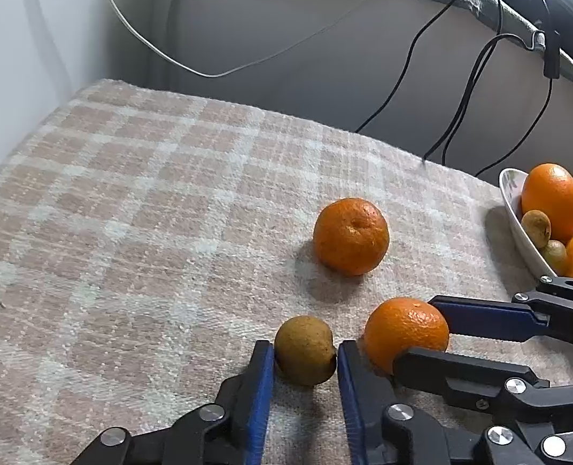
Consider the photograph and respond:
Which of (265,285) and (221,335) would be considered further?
(265,285)

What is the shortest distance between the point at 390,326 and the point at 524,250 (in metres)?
0.17

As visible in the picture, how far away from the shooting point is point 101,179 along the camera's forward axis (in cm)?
16.9

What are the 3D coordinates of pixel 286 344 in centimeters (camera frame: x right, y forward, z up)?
(0.0, 11.5, -4.1)

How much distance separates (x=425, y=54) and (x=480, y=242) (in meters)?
0.25

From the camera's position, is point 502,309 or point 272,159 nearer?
point 502,309

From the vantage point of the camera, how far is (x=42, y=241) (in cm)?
13.3

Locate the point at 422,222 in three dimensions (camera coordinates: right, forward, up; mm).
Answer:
(94, 215, 8)

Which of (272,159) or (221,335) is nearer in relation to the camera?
(221,335)

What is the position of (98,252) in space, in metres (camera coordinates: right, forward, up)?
(-0.089, 0.138, -0.007)

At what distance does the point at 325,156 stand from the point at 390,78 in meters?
0.21

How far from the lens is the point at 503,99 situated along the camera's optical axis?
35.2cm

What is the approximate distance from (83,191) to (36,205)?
0.03m

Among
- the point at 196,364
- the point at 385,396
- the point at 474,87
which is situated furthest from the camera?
the point at 474,87

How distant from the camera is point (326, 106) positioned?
399mm

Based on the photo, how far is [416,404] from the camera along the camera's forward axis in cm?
12.4

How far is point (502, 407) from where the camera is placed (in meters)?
0.08

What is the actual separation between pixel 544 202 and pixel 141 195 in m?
0.31

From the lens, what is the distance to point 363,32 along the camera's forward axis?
12.80 inches

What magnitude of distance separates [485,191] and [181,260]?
0.28m

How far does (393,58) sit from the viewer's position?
0.34 m

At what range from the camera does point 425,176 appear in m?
0.26

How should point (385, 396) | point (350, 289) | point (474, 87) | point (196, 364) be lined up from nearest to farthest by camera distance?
point (385, 396), point (196, 364), point (350, 289), point (474, 87)
